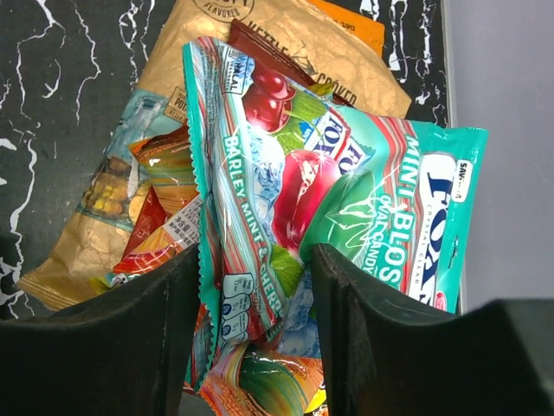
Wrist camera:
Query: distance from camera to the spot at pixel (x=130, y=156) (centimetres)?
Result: 20.6 centimetres.
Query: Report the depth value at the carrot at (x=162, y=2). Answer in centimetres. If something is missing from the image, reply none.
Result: none
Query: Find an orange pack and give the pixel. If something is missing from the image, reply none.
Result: (x=180, y=186)
